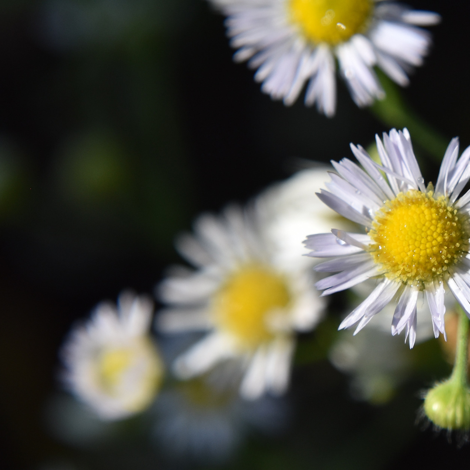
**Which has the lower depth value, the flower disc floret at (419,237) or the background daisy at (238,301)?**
The flower disc floret

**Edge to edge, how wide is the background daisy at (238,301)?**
0.6 inches

